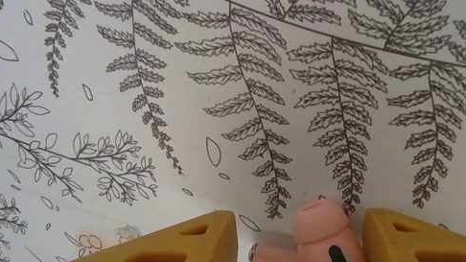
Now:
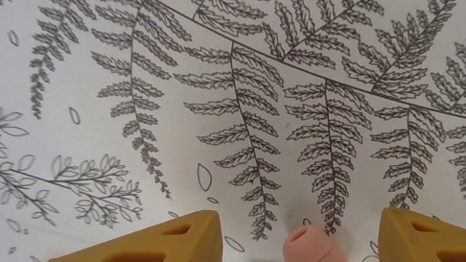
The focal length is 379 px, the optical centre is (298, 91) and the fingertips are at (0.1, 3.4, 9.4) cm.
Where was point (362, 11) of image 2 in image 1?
out of view
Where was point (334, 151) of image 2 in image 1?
[346, 118]
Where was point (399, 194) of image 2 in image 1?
[424, 167]
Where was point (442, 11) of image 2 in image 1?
out of view
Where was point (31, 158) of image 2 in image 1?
[54, 137]
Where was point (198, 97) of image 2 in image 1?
[200, 66]
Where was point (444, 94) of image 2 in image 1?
out of view
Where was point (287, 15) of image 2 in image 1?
out of view
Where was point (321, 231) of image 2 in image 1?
[338, 209]
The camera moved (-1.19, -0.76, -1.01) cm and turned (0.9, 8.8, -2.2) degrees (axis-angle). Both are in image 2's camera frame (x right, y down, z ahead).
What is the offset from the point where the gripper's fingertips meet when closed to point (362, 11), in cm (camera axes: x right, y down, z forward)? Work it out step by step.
Same point in image 1: out of view, so can't triangulate
Depth by eye ≈ 8.8 cm
Right of the camera = (x − centre x) × depth / focal length = (362 − 298) × 8.8 / 379 = 1.5 cm
Down from the camera = (y − centre y) × depth / focal length = (11 − 91) × 8.8 / 379 = -1.9 cm
Offset = (right, down, depth) − fingertips = (1.5, -1.9, 8.8) − (0.1, 3.4, 9.4) = (1.4, -5.3, -0.6) cm
Between the fingers? no
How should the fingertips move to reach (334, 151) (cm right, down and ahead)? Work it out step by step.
Same point in image 1: (346, 118)
Lens distortion: small
Without the rotation = (346, 118) rotated by (-0.9, -8.8, 2.2) degrees = (286, 124)
Shift in x = 286 − 334 = -48 px
Pixels from centre = 286 − 298 = -12 px
Depth = (focal length × move right − pixels from centre × move ahead) / shift = (379 × (-1.19) − (-12) × (-1.01)) / (-48) = (-451.01 − 12.12) / (-48) = -463.13 / (-48) = 9.6 cm
Right of the camera = (x − centre x) × depth / focal length = (334 − 298) × 9.6 / 379 = 0.9 cm
Down from the camera = (y − centre y) × depth / focal length = (151 − 91) × 9.6 / 379 = 1.5 cm
Offset = (right, down, depth) − fingertips = (0.9, 1.5, 9.6) − (0.1, 3.4, 9.4) = (0.8, -1.9, 0.2) cm
Between the fingers? maybe
